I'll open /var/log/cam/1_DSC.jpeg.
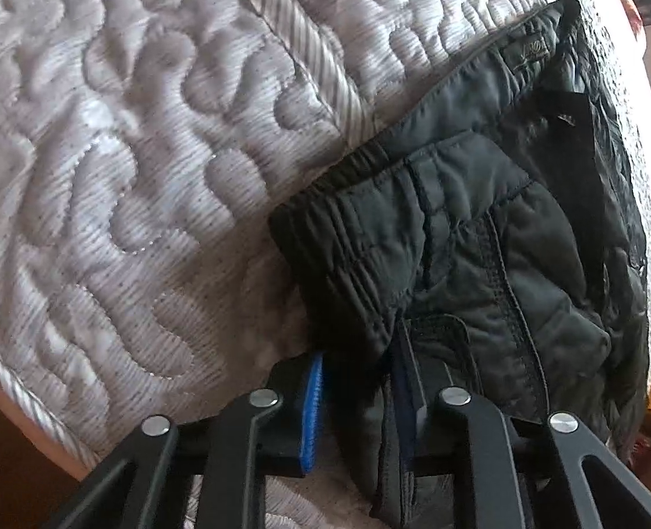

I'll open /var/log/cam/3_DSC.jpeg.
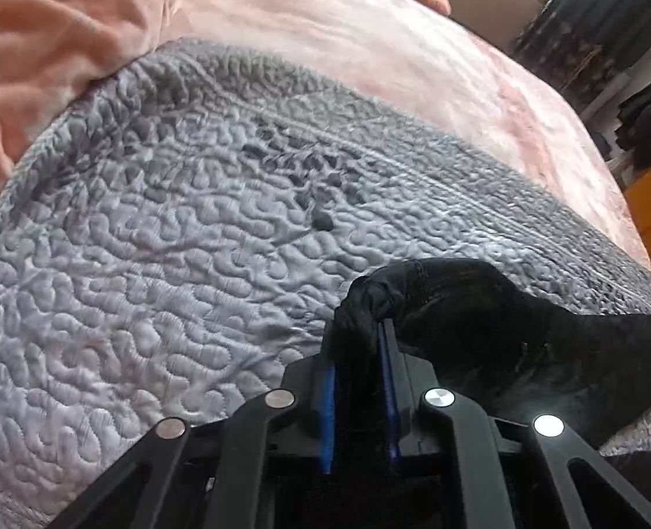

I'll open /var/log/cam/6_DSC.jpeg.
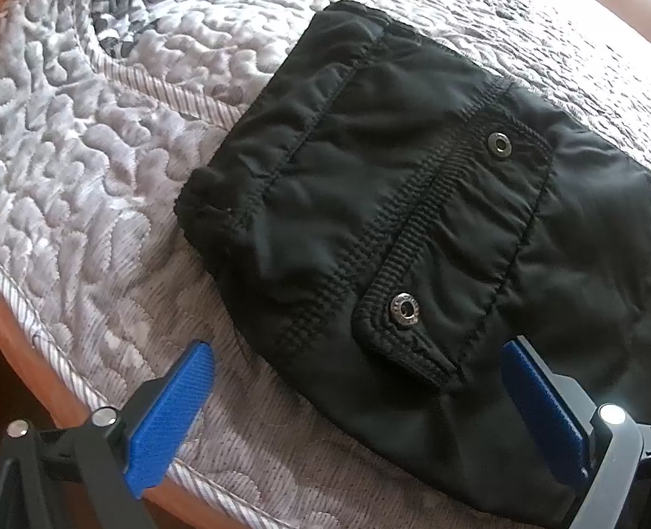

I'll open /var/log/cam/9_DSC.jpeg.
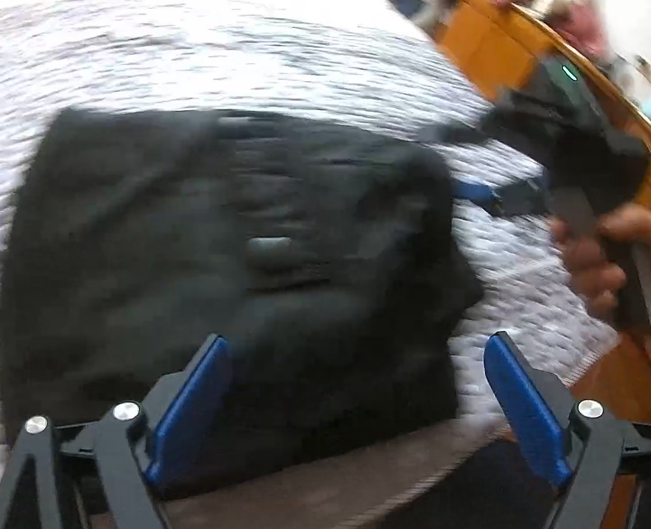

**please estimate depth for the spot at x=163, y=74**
Around 35.3 centimetres.

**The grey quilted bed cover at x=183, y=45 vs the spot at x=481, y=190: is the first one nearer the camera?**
No.

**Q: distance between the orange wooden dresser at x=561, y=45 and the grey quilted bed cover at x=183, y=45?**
Around 194.7 centimetres.

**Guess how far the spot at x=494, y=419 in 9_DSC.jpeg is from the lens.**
Around 28.0 centimetres.

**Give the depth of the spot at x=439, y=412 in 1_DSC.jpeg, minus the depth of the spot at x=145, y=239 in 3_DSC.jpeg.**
-20.7 centimetres.

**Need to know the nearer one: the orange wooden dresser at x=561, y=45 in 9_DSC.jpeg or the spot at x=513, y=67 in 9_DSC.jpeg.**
The orange wooden dresser at x=561, y=45 in 9_DSC.jpeg.

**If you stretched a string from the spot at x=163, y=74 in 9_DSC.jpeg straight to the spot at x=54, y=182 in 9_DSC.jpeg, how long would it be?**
Around 24.3 centimetres.

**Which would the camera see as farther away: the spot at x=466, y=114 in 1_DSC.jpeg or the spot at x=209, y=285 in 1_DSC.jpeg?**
The spot at x=466, y=114 in 1_DSC.jpeg.

